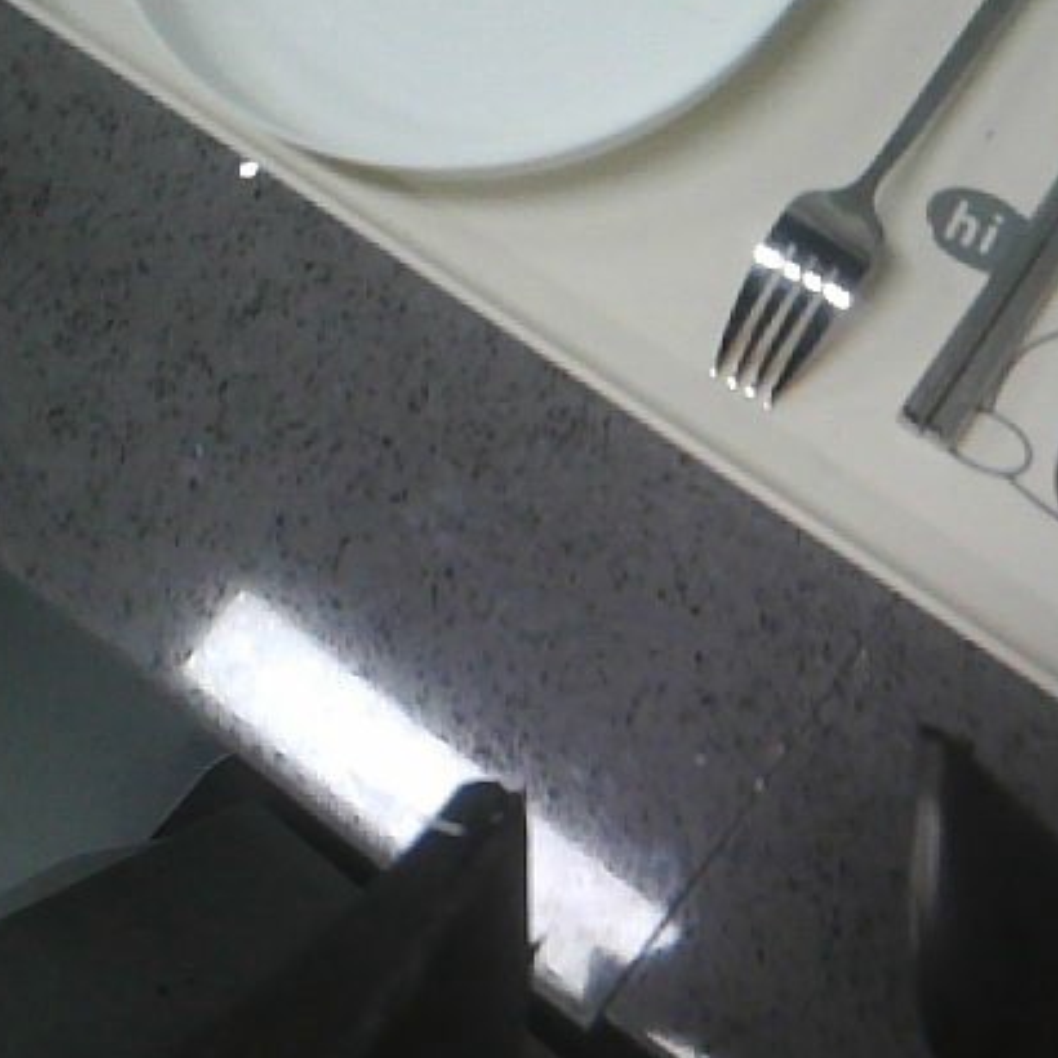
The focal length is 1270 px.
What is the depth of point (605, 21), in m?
0.311
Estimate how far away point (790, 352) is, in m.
0.286
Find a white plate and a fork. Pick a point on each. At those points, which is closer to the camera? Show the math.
White plate: pixel (380, 45), depth ≈ 31.5 cm
Fork: pixel (821, 249), depth ≈ 28.0 cm
Compare the depths: 28.0 < 31.5
Closer: fork
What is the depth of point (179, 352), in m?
0.304
